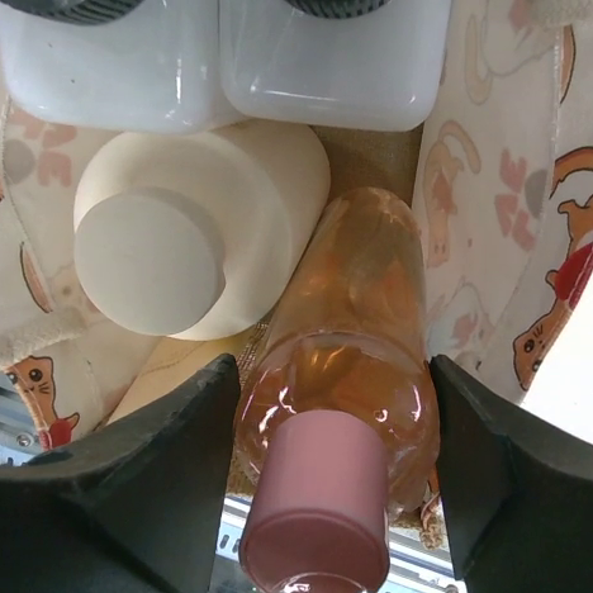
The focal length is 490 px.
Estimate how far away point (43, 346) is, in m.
0.157
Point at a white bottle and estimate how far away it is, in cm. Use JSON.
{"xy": [366, 70], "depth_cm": 9.7}
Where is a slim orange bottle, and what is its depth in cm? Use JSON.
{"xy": [338, 414], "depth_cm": 10.9}
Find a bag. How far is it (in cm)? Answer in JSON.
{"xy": [523, 152], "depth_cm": 14.7}
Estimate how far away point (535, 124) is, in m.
0.139
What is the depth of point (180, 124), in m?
0.109
